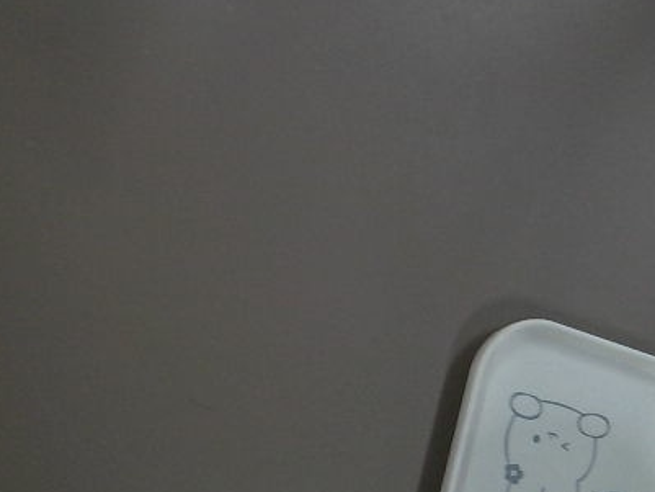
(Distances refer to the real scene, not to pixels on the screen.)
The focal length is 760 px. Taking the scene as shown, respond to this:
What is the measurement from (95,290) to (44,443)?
0.209ft

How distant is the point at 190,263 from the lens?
32.0 centimetres

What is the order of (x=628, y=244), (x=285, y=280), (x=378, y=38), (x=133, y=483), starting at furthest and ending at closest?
(x=628, y=244) → (x=378, y=38) → (x=285, y=280) → (x=133, y=483)

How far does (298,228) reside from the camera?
1.104 feet

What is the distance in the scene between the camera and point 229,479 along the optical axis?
0.318 metres

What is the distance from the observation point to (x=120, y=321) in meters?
0.309

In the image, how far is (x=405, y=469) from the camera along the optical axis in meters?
0.345

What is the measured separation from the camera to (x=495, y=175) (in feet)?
1.217

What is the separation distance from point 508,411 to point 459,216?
0.318 feet

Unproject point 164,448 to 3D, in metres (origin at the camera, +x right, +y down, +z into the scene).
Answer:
(-0.068, 0.084, 0.311)

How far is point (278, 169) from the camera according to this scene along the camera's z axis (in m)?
0.336

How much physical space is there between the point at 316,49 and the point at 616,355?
0.689 feet

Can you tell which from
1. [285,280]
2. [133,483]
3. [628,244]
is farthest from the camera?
[628,244]

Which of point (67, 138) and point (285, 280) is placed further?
point (285, 280)

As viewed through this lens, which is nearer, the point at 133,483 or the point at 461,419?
the point at 133,483

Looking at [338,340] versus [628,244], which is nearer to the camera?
[338,340]

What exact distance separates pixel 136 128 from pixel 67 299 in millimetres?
75

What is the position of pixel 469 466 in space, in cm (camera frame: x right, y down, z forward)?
(6.7, 10.4, 35.3)

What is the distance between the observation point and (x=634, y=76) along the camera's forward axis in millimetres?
402

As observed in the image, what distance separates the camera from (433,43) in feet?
1.196

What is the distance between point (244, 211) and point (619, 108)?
8.13 inches

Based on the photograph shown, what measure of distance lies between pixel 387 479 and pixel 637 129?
8.74 inches

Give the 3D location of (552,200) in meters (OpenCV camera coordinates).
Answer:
(0.112, -0.023, 0.381)
